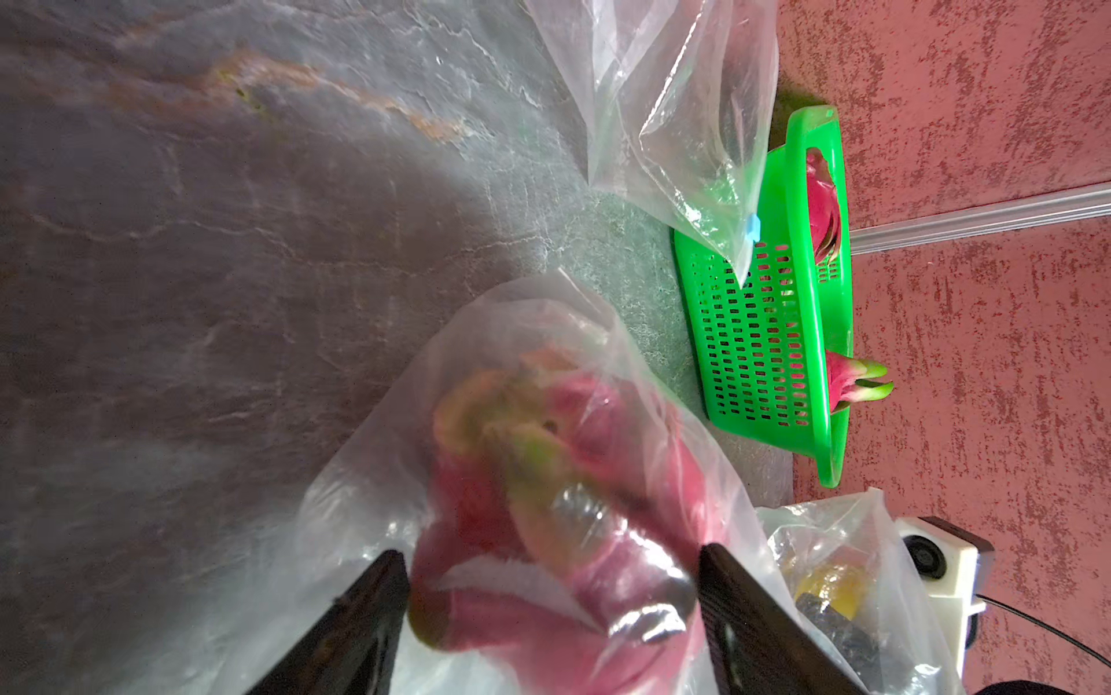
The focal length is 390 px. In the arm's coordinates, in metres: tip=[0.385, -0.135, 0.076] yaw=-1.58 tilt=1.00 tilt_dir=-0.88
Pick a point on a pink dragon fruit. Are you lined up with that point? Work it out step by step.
Pink dragon fruit: at (850, 372)
Going straight down, the gripper lands at: (552, 565)
Gap right in the picture ~ 0.330 m
Gap up in the picture ~ 0.051 m
Picture right, in the arm's axes = (cos(yaw), sin(yaw)) = (cos(-1.58), sin(-1.58)) = (-0.009, -1.000)
Picture up, in the arm's axes = (-sin(yaw), cos(yaw)) = (1.000, -0.009)
Move = gap right * picture right + gap up * picture up = 0.330 * (-0.009, -1.000) + 0.051 * (1.000, -0.009) = (0.048, -0.330) m
Goal = tip + move = (0.385, -0.135) + (0.048, -0.330) = (0.433, -0.465) m
Length of the move = sqrt(0.048**2 + (-0.330)**2) = 0.333 m
Lined up (within 0.02 m)? 0.333 >= 0.02, so no
